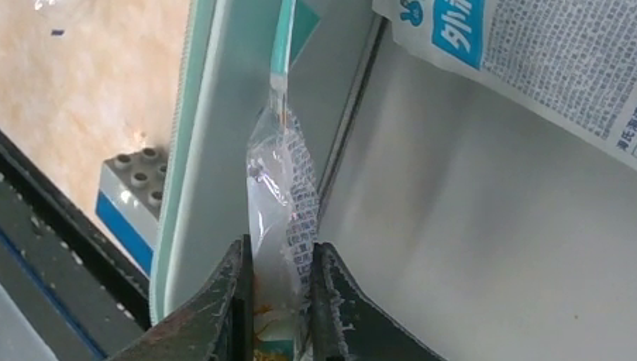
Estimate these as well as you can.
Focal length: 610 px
Prompt: Distance of the spot at (427, 179) from the lens?
[1] 8 cm
[2] 14 cm
[3] 22 cm
[4] 35 cm
Response: 3

Prompt: how far is it the spot at (424, 310) to the spot at (502, 254)
[1] 4 cm
[2] 2 cm
[3] 1 cm
Response: 1

Prompt: Estimate how far from the lens the spot at (582, 200) is.
[1] 5 cm
[2] 19 cm
[3] 10 cm
[4] 35 cm
Response: 2

Prompt: Judging from the image, how far is the spot at (582, 200) from the spot at (407, 44)?
[1] 45 cm
[2] 7 cm
[3] 25 cm
[4] 13 cm
Response: 2

Prompt: Not the pixel distance, the real one: how far is the spot at (427, 179) from the spot at (203, 246)?
[1] 8 cm
[2] 17 cm
[3] 34 cm
Response: 1

Prompt: How far is the spot at (536, 86) from me, looking through this camera?
[1] 7 cm
[2] 15 cm
Response: 2

Prompt: From the camera's point of view, is the spot at (203, 246) more than 26 cm away?
[1] No
[2] Yes
Response: 1

Prompt: In this picture, how far from the camera is the spot at (502, 254)?
[1] 10 cm
[2] 14 cm
[3] 21 cm
[4] 7 cm
Response: 3

